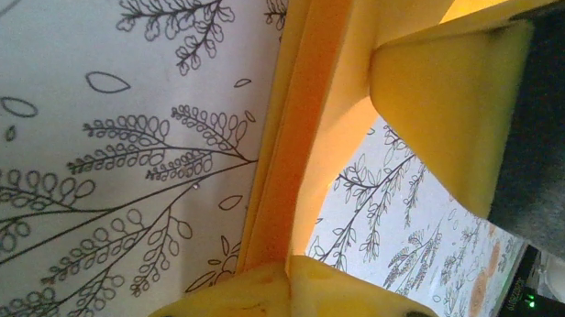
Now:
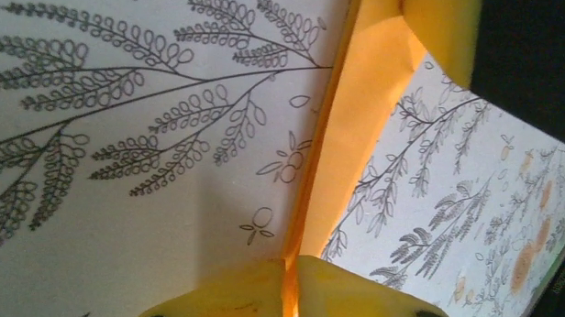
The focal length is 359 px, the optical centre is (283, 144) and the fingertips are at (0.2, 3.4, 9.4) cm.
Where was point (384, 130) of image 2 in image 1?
[328, 207]
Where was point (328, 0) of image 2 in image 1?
[255, 91]
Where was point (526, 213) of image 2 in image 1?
[477, 244]
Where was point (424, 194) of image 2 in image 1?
[375, 257]
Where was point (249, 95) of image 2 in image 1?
[170, 211]
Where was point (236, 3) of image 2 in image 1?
[145, 117]
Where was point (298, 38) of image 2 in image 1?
[223, 138]
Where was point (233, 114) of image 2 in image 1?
[151, 237]
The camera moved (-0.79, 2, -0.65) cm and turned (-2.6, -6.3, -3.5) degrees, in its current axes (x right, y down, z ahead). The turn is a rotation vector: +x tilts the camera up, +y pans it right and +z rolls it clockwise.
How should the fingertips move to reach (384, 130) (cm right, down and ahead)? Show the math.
In image 1: (328, 207)
Lens distortion: small
Without the rotation = (328, 207) rotated by (2.6, 6.3, 3.5) degrees = (365, 195)
Shift in y = 195 − 130 = 65 px
Pixels from centre = 195 − 144 = 51 px
Depth = (focal length × move down − pixels from centre × move ahead) ÷ shift = (359 × 2 − 51 × (-0.65)) ÷ 65 = (718 − (-33.15)) ÷ 65 = 751.15 ÷ 65 = 11.6 cm
Right of the camera = (x − centre x) × depth ÷ focal length = (384 − 283) × 11.6 ÷ 359 = 3.3 cm
Down from the camera = (y − centre y) × depth ÷ focal length = (130 − 144) × 11.6 ÷ 359 = -0.5 cm
From the fingertips = (right, down, depth) − fingertips = (3.3, -0.5, 11.6) − (0.2, 3.4, 9.4) = (3.1, -3.9, 2.2) cm
Between the fingers? no
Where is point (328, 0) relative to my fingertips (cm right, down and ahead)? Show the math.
In image 1: (255, 91)
Lens distortion: small
Without the rotation = (255, 91) rotated by (2.6, 6.3, 3.5) degrees = (298, 74)
Shift in y = 74 − 0 = 74 px
Pixels from centre = 74 − 144 = -70 px
Depth = (focal length × move down − pixels from centre × move ahead) ÷ shift = (359 × 2 − (-70) × (-0.65)) ÷ 74 = (718 − 45.5) ÷ 74 = 672.5 ÷ 74 = 9.1 cm
Right of the camera = (x − centre x) × depth ÷ focal length = (328 − 283) × 9.1 ÷ 359 = 1.1 cm
Down from the camera = (y − centre y) × depth ÷ focal length = (0 − 144) × 9.1 ÷ 359 = -3.7 cm
From the fingertips = (right, down, depth) − fingertips = (1.1, -3.7, 9.1) − (0.2, 3.4, 9.4) = (0.9, -7.1, -0.3) cm
Between the fingers? no
